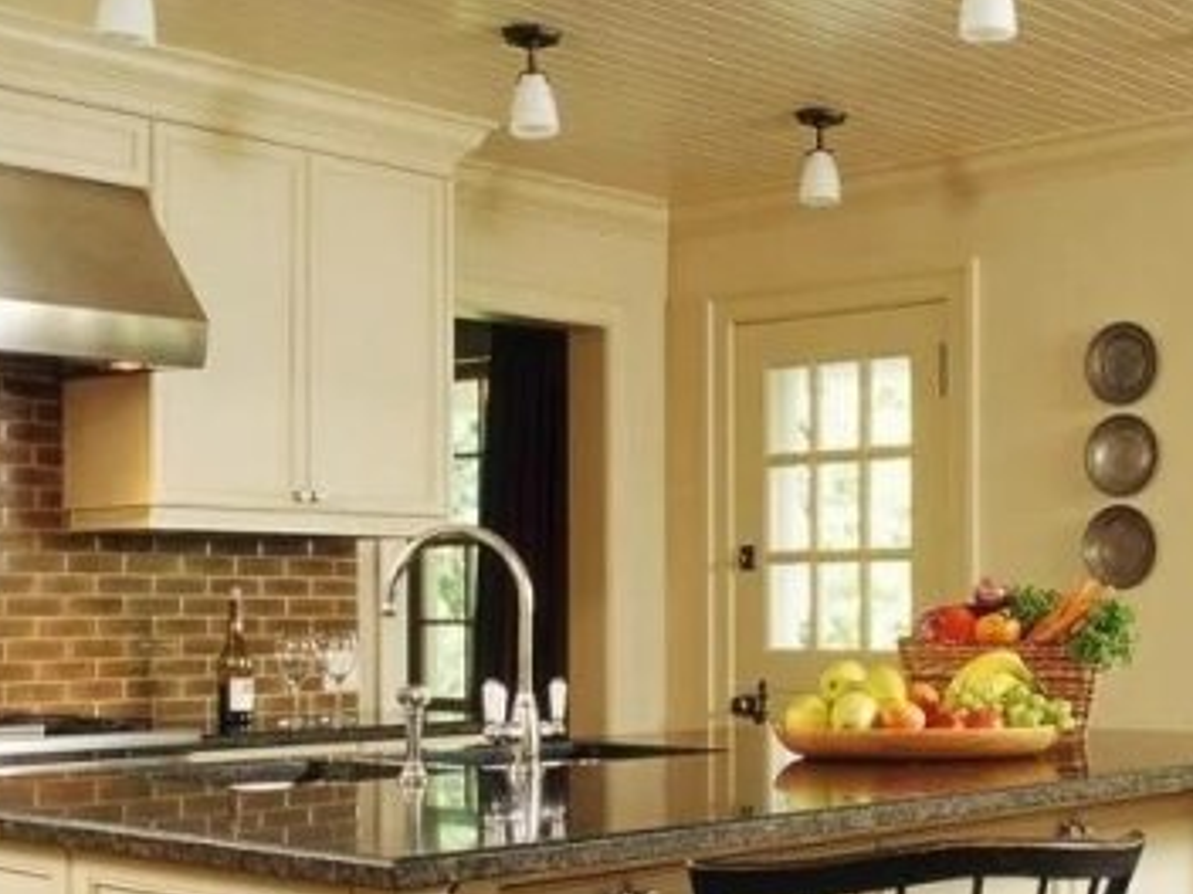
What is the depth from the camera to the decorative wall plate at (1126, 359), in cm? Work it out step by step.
Edges: (1120, 320), (1120, 409)
True span across the line of sight ≈ 24.2 cm
Span in the image = 409 - 320 = 89 px
Focal length ≈ 2100 px
Depth = focal length × true span / span in the image = 2100 × 24.2 / 89 = 571.0 cm
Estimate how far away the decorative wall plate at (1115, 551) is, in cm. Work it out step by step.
Edges: (1119, 503), (1119, 590)
True span across the line of sight ≈ 23.9 cm
Span in the image = 590 - 503 = 87 px
Depth = focal length × true span / span in the image = 2100 × 23.9 / 87 = 576.9 cm
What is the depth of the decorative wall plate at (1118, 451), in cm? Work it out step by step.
Edges: (1122, 412), (1122, 499)
True span across the line of sight ≈ 23.6 cm
Span in the image = 499 - 412 = 87 px
Depth = focal length × true span / span in the image = 2100 × 23.6 / 87 = 569.7 cm
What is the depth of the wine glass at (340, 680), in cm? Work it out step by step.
Edges: (339, 633), (346, 724)
True span across the line of sight ≈ 24.5 cm
Span in the image = √((346 - 339)² + (724 - 633)²) = 91 px
Depth = focal length × true span / span in the image = 2100 × 24.5 / 91 = 565.4 cm
